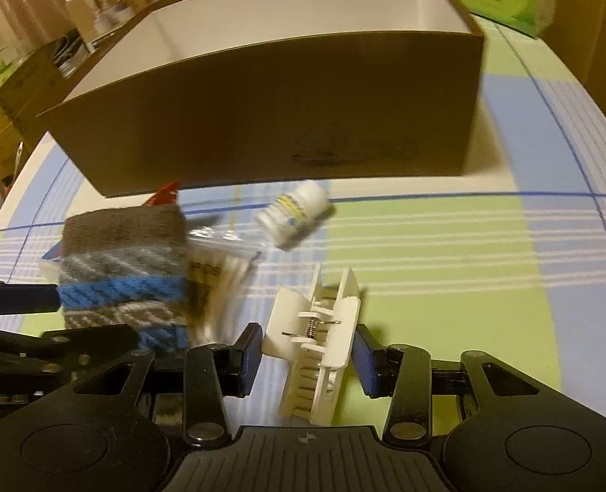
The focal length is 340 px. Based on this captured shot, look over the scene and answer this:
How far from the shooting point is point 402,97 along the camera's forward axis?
190 millimetres

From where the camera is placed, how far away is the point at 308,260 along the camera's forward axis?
23.2cm

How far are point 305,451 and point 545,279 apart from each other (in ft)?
0.687

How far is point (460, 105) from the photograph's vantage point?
18.6 cm

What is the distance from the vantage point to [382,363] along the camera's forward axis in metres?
0.098

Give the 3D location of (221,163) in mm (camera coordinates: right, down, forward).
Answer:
(-64, -65, 261)

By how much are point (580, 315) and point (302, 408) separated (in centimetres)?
18.5

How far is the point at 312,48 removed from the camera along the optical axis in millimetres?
170

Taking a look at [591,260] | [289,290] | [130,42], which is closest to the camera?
[289,290]

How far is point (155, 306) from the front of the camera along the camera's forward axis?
17.7 centimetres

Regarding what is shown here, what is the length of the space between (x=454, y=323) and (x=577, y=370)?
0.299ft

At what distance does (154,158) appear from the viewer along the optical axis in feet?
0.854

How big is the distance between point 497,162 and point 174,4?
0.419m

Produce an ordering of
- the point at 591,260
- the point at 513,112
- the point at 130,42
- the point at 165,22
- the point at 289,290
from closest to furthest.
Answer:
1. the point at 289,290
2. the point at 591,260
3. the point at 513,112
4. the point at 130,42
5. the point at 165,22

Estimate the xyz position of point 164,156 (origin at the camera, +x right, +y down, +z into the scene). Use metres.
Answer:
(-0.113, -0.073, 0.258)

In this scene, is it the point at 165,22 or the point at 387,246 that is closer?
the point at 387,246

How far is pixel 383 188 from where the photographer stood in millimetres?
251

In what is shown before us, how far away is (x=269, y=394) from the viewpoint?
0.188 m

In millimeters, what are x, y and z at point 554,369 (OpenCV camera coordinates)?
(151, 74, 156)

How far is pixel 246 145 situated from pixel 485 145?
197mm

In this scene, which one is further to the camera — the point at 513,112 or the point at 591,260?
the point at 513,112

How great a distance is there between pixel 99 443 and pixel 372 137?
224 millimetres

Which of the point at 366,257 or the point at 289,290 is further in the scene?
the point at 366,257
